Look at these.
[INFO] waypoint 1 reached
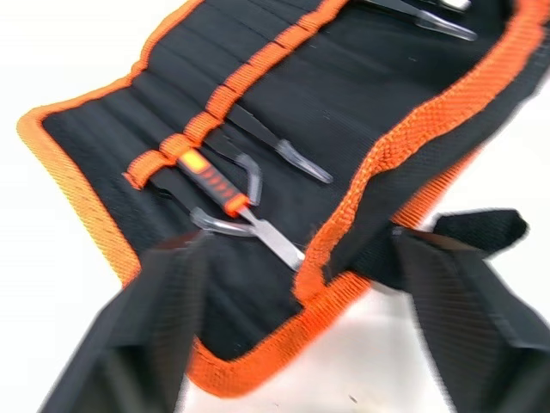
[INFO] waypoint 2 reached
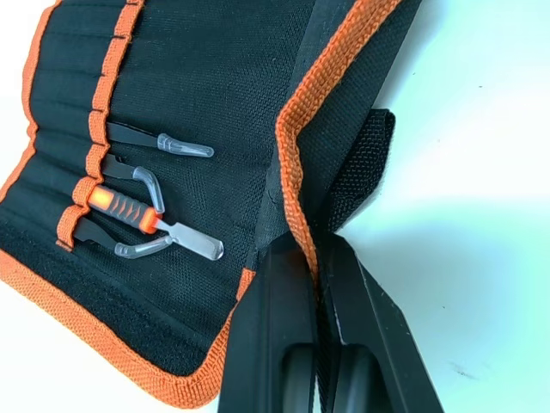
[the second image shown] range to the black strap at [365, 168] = 10 cm
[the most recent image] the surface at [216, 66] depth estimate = 12 cm
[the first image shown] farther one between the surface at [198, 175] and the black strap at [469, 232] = the surface at [198, 175]
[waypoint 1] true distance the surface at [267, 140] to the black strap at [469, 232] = 7 cm
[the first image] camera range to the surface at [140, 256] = 11 cm
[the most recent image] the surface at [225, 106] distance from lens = 12 cm
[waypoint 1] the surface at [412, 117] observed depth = 10 cm
